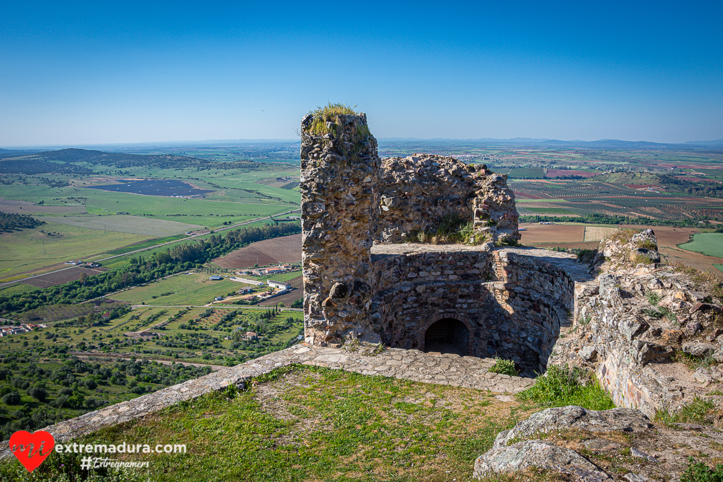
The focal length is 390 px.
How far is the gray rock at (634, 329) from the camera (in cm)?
468.4
